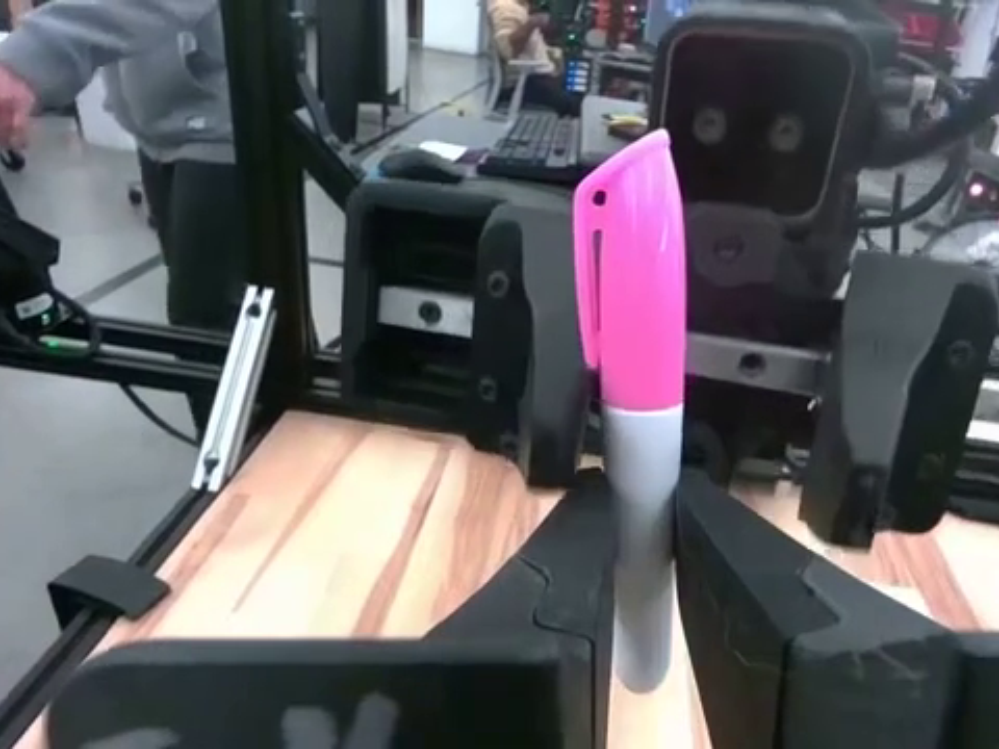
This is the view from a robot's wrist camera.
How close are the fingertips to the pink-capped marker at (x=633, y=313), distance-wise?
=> roughly 3.2 cm
